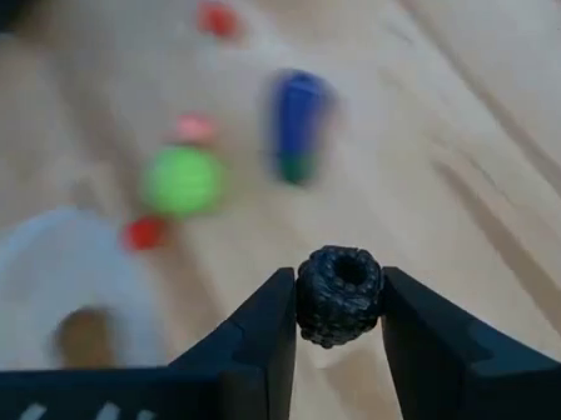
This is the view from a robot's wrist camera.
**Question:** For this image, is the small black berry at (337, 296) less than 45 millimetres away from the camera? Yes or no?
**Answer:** No.

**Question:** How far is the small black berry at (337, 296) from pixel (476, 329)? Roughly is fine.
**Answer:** 34 millimetres.

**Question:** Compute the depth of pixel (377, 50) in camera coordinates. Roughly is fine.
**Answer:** 269 millimetres.

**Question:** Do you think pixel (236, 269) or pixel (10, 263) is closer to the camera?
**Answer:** Pixel (236, 269).

